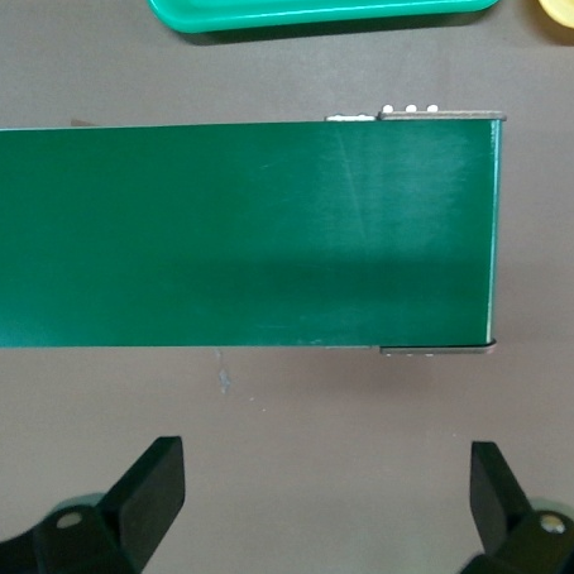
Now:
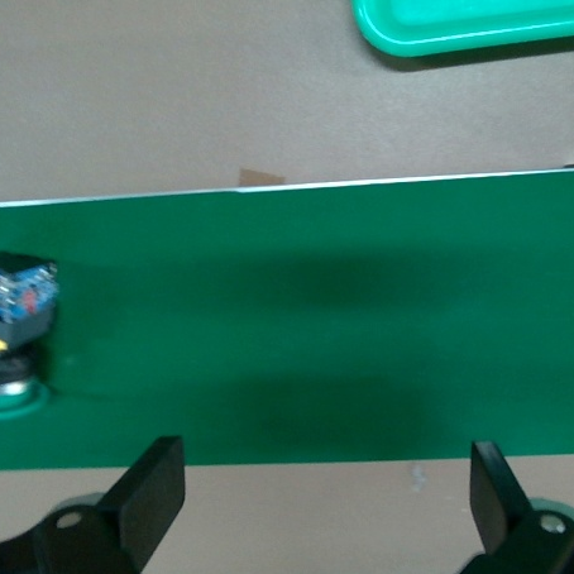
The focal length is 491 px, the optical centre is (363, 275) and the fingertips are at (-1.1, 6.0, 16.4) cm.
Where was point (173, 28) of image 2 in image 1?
out of view
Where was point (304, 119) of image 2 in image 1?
[120, 80]
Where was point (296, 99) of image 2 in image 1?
[112, 62]
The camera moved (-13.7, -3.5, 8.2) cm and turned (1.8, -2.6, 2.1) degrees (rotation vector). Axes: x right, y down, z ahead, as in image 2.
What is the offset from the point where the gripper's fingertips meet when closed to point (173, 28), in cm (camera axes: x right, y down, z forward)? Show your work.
Match in image 1: out of view, so can't triangulate
Estimated depth ≈ 29.3 cm
Right of the camera ≈ -11.5 cm
Down from the camera ≈ -14.9 cm
From the fingertips = (right, down, depth) − fingertips = (-11.5, -14.9, 29.3) − (-1.1, 6.0, 16.4) = (-10.4, -20.9, 12.9) cm
Between the fingers? no
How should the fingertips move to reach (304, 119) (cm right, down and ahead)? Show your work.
Match in image 1: (120, 80)
Lens distortion: small
With the camera's turn undone = (120, 80) rotated by (-1.8, 2.6, -2.1) degrees = (143, 110)
Parallax in x = 143 − 304 = -161 px
Pixels from centre = 143 − 363 = -220 px
Depth = (focal length × move right − pixels from centre × move ahead) / parallax = (491 × (-13.7) − (-220) × 8.2) / (-161) = (-6726.7 − (-1804)) / (-161) = -4922.7 / (-161) = 30.6 cm
Right of the camera = (x − centre x) × depth / focal length = (304 − 363) × 30.6 / 491 = -3.7 cm
Down from the camera = (y − centre y) × depth / focal length = (119 − 275) × 30.6 / 491 = -9.7 cm
From the fingertips = (right, down, depth) − fingertips = (-3.7, -9.7, 30.6) − (-1.1, 6.0, 16.4) = (-2.6, -15.7, 14.2) cm
Between the fingers? no
